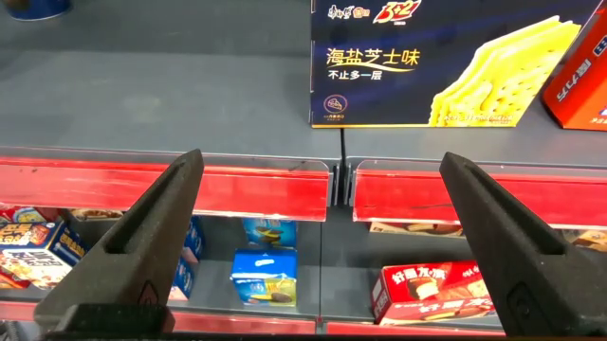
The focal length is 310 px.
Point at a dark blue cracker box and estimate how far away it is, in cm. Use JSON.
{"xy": [264, 269], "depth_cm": 45.5}
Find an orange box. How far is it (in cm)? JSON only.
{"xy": [574, 96], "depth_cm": 21.8}
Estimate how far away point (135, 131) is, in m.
0.244
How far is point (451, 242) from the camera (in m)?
0.545
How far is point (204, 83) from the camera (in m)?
0.285
